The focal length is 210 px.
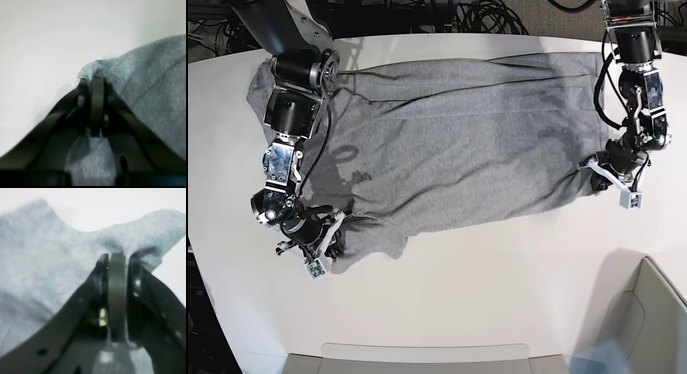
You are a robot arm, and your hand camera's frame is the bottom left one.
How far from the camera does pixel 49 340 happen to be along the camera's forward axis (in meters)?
0.069

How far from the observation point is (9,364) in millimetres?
60

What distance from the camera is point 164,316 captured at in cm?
7.1

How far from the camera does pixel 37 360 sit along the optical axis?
0.060m

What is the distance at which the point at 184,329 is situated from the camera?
65 millimetres

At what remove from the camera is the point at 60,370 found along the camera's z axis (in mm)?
61
